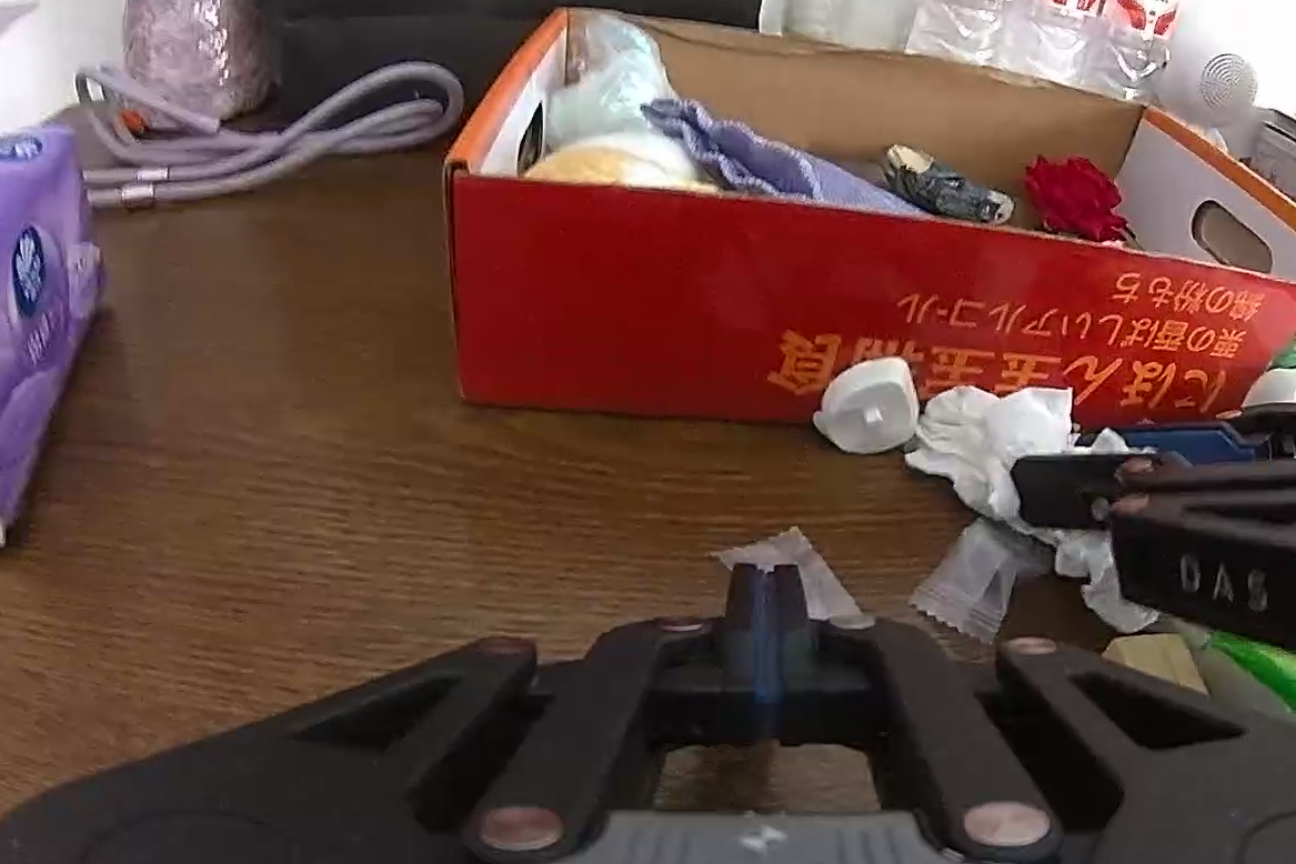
Quick check: is the white cap seen at (871, 401) more than 0.07 m wide? -> nope
Does the white cap seen at (871, 401) need to move down or up in the image so that it reaches the purple cloth seen at (729, 150)? -> up
As the image shows it, is the white cap seen at (871, 401) left or right of the cardboard box seen at (624, 301)? -> right
The cardboard box seen at (624, 301) doesn't move. Which direction in the frame, up or down, does the purple cloth seen at (729, 150) have to travel to reach it? -> down
